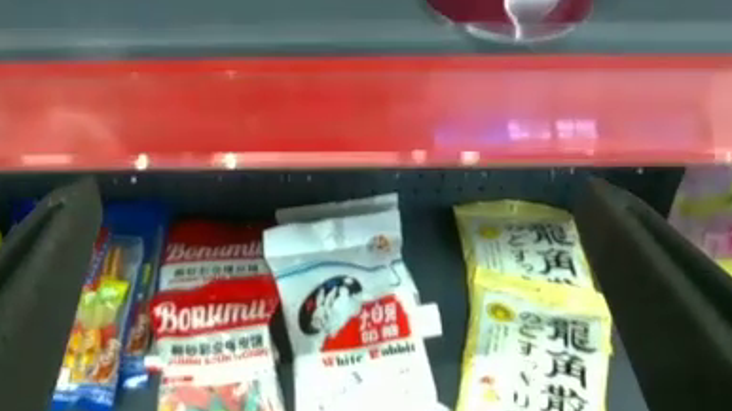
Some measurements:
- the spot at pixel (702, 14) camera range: 247 millimeters.
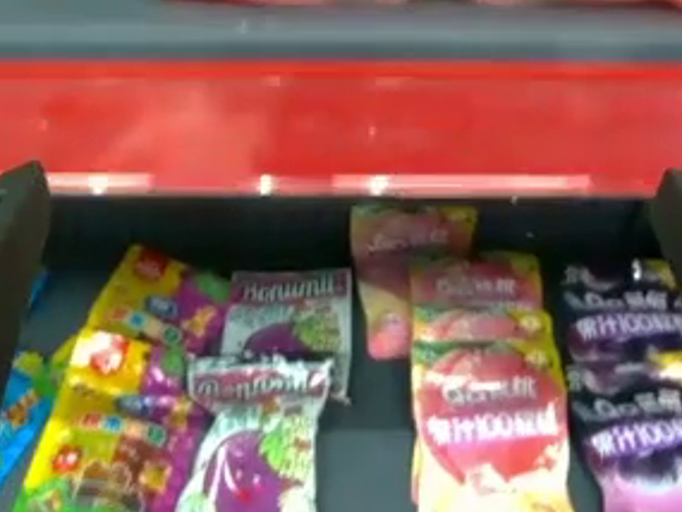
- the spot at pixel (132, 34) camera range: 233 millimeters.
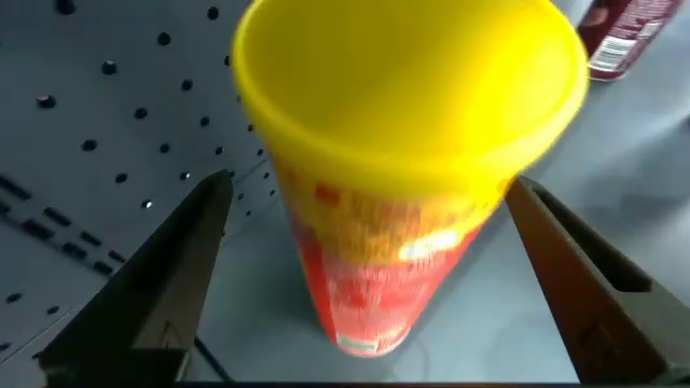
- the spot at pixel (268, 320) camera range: 249 millimeters.
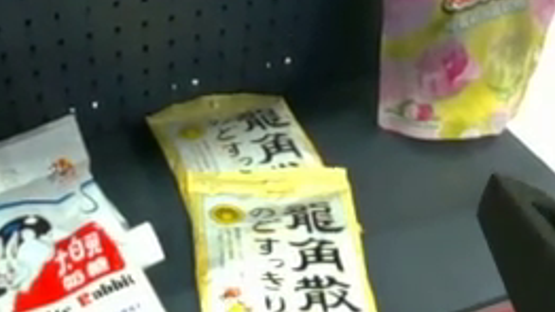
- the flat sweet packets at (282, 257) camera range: 524 millimeters.
